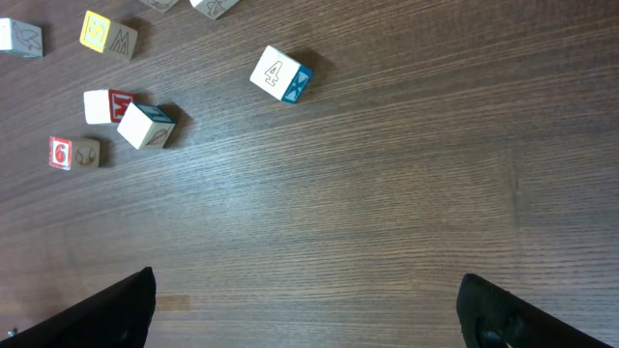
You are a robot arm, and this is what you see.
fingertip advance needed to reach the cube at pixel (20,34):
27.2 cm
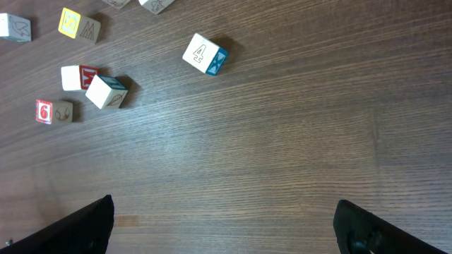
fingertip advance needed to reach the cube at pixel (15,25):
27.2 cm
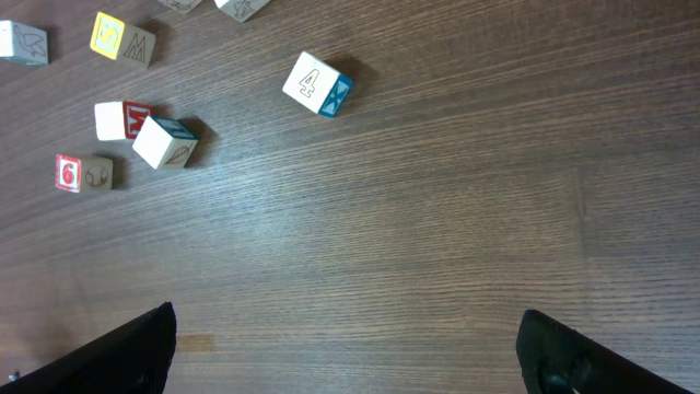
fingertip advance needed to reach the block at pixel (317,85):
16.5 cm
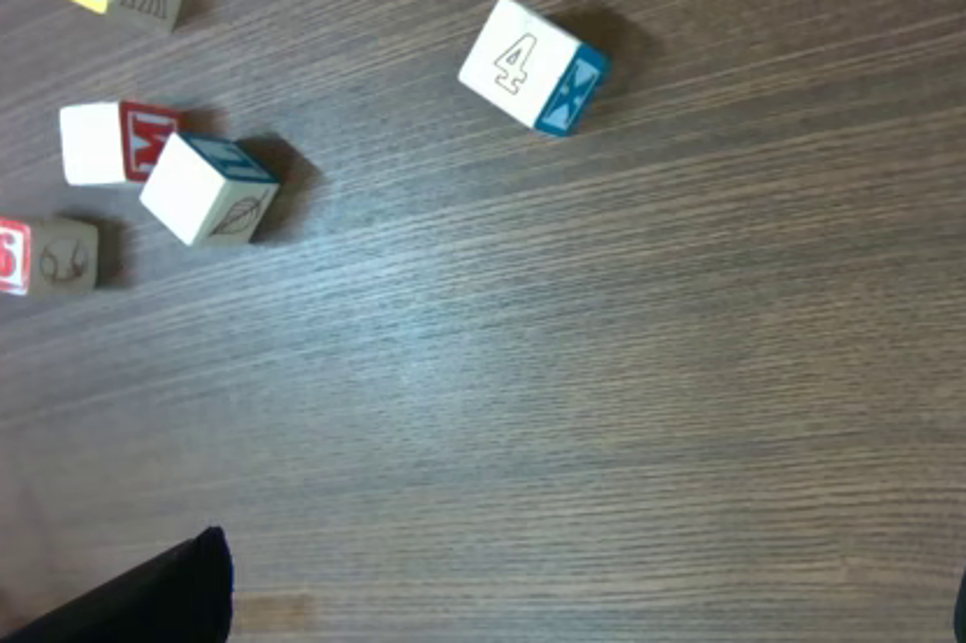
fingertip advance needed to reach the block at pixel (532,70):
16.5 cm
